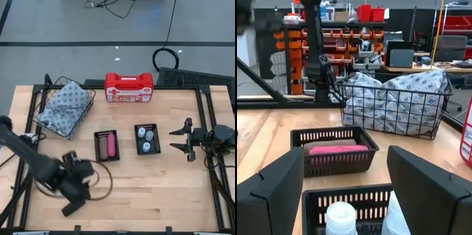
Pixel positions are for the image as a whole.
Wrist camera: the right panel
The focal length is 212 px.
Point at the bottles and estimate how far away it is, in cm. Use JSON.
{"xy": [340, 219], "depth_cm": 22.0}
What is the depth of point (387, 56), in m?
2.359
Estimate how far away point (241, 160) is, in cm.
44.0
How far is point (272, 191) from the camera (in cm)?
6.2
